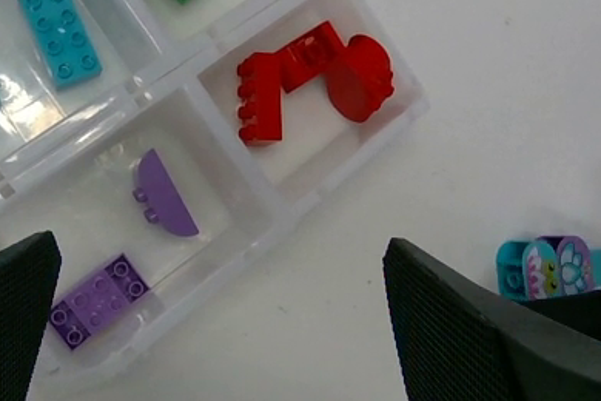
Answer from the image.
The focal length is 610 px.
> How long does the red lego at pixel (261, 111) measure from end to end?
6.5 centimeters
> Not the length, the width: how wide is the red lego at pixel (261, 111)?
2.8 centimeters
